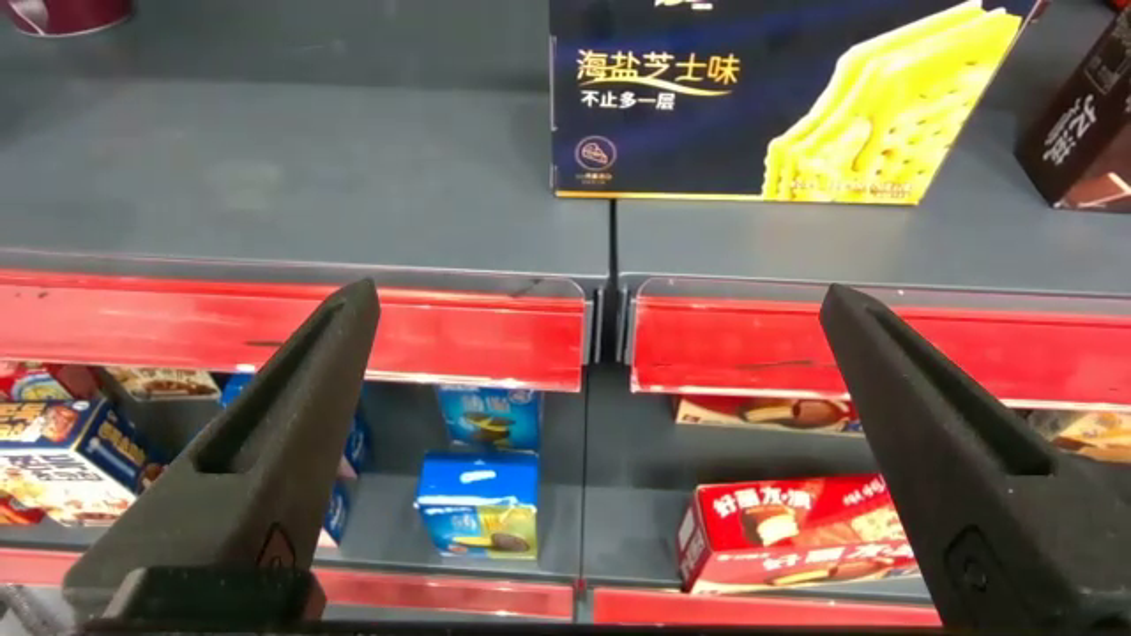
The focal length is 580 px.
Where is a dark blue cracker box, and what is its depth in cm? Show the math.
Pixel: (767, 98)
Edges: (552, 102), (978, 102)
Span in pixels = 978 - 552 = 426 px
True span ≈ 16.5 cm
Distance from the camera = focal length · true span / span in pixels = 580 · 16.5 / 426 = 22.5 cm
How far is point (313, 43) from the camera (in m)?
0.35
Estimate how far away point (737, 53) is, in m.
0.21
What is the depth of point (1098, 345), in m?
0.23
